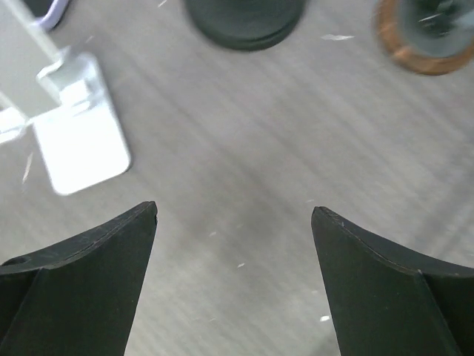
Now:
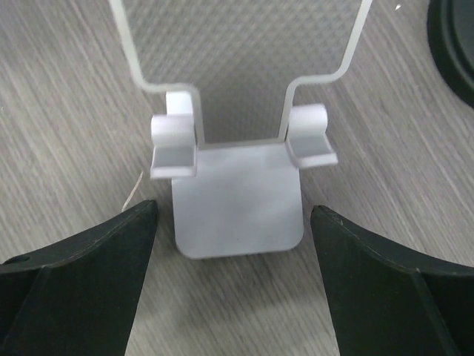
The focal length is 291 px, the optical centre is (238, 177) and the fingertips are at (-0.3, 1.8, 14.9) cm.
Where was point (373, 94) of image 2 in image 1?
[160, 62]
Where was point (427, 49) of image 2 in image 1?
[191, 24]
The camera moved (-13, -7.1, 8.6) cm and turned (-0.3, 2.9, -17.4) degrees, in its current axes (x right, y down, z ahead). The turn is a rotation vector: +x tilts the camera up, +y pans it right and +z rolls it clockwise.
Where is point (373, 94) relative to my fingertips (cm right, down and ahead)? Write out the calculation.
In image 1: (160, 62)
Lens distortion: small
Without the rotation = (160, 62) rotated by (0.3, -2.9, 17.4) degrees = (183, 38)
Shift in x = 183 - 373 = -190 px
Pixels from centre = 183 - 238 = -55 px
Depth = (focal length · move right - pixels from centre · move ahead) / shift = (291 · (-13) - (-55) · 8.6) / (-190) = (-3783 - (-473)) / (-190) = -3310 / (-190) = 17.4 cm
Right of the camera = (x - centre x) · depth / focal length = (373 - 238) · 17.4 / 291 = 8.1 cm
Down from the camera = (y - centre y) · depth / focal length = (94 - 177) · 17.4 / 291 = -5.0 cm
From the fingertips = (right, down, depth) - fingertips = (8.1, -5.0, 17.4) - (-0.3, 1.8, 14.9) = (8.4, -6.8, 2.5) cm
Between the fingers? no
